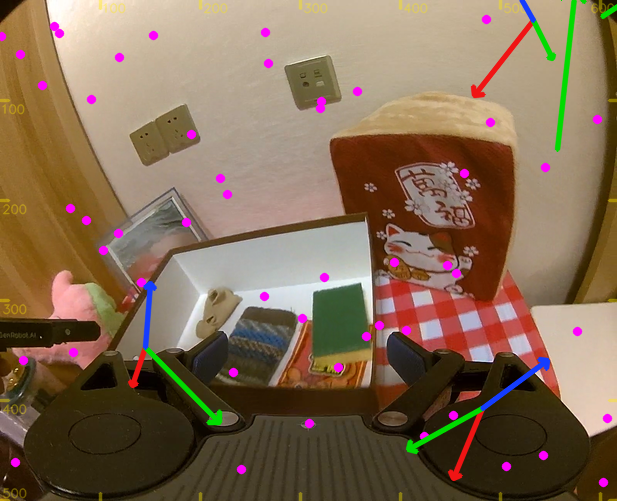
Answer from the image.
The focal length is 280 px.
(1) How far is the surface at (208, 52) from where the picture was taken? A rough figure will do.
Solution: 16 inches.
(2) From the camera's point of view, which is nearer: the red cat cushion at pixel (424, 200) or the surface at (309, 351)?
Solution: The red cat cushion at pixel (424, 200).
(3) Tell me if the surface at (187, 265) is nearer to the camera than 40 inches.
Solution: Yes.
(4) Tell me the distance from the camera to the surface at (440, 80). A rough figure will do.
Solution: 16 inches.
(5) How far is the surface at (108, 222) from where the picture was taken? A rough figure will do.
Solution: 24 inches.
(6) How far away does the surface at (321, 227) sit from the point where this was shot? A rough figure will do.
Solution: 16 inches.
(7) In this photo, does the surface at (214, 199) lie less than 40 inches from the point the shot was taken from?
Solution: Yes.
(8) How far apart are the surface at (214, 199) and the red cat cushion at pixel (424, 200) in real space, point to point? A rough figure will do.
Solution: 19 inches.
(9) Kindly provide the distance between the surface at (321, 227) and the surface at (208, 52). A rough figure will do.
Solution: 16 inches.
